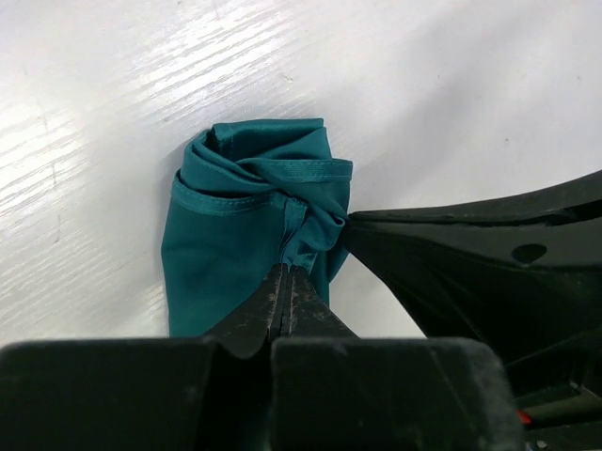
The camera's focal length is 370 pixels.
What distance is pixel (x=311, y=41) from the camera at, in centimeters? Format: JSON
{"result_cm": 18.1}
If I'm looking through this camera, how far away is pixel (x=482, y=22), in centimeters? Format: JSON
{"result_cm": 22.9}
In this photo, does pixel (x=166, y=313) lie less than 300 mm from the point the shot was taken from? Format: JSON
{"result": true}
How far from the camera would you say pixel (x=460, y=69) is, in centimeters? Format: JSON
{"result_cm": 23.0}
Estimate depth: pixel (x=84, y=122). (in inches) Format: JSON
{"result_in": 5.7}
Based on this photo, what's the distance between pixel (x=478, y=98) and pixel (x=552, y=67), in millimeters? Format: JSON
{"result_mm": 81}
